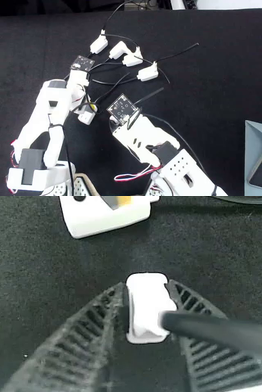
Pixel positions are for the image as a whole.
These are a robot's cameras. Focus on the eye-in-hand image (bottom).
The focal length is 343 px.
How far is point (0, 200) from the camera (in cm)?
20.5
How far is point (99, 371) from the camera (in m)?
0.089
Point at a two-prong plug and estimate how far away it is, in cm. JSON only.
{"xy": [144, 319], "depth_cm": 11.8}
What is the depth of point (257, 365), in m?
0.089
